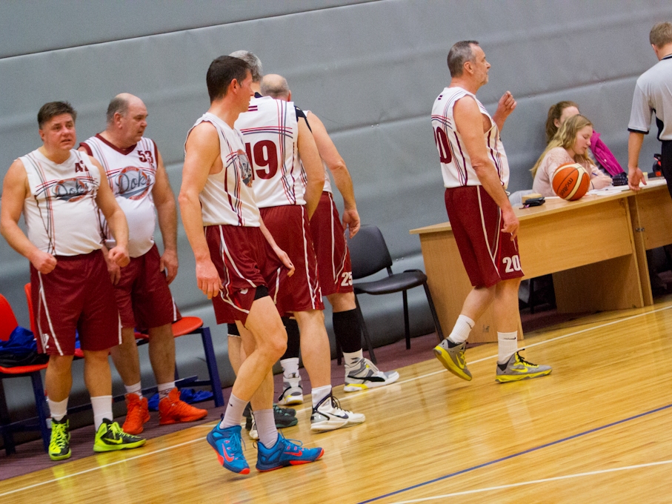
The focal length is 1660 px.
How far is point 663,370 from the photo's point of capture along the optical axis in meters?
7.33

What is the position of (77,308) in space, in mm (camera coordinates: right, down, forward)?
(-1363, 299, 8769)

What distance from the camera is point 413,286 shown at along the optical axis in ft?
37.2

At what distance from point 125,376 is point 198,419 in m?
0.49

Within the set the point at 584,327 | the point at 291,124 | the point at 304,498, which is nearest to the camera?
the point at 304,498

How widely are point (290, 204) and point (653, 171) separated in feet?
21.2

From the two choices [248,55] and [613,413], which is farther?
[248,55]

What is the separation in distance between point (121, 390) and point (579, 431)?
5.73 meters

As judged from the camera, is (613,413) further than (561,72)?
No

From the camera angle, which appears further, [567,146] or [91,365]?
[567,146]

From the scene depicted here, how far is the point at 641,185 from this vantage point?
11.9 meters

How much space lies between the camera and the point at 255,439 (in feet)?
25.7

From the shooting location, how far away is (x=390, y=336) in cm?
1279

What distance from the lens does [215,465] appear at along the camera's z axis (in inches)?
279

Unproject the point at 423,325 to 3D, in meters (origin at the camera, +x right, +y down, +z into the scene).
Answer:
(0.69, 0.57, 13.05)

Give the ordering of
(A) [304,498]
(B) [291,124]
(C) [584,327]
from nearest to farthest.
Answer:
1. (A) [304,498]
2. (B) [291,124]
3. (C) [584,327]

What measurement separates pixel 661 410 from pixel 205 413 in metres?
4.24

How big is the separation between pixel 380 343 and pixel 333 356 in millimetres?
382

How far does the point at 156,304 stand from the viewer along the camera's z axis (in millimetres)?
9829

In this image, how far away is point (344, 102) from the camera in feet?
42.7

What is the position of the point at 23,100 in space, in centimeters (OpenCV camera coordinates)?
(-210, -102, 1116)

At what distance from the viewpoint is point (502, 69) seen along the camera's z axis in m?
14.2

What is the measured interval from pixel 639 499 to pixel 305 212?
13.3 ft
